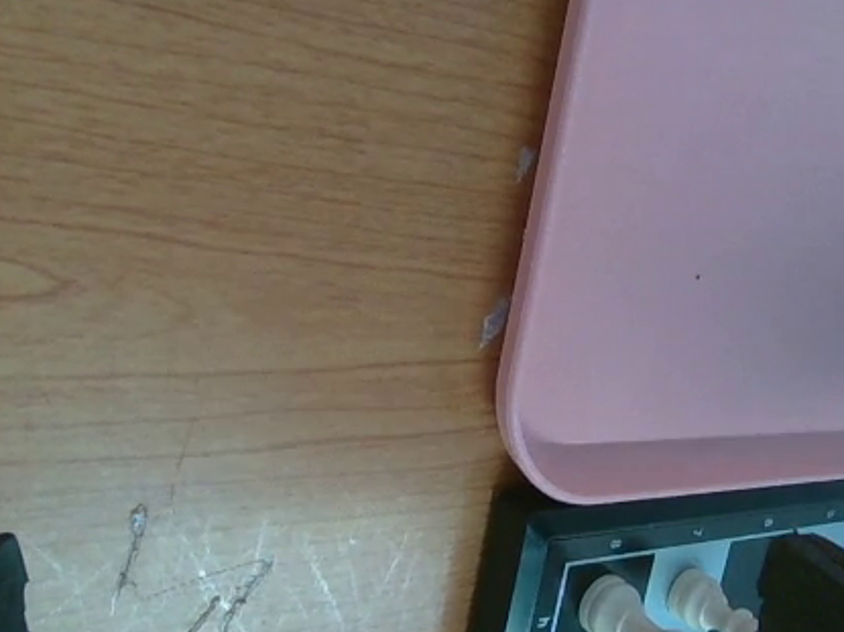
Measured sideways from the fingers, the position of the pink tray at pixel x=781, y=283 is 11.7 centimetres to the right.
Along where the gripper points, the separation between its tips and the pink tray is 14.6 centimetres.
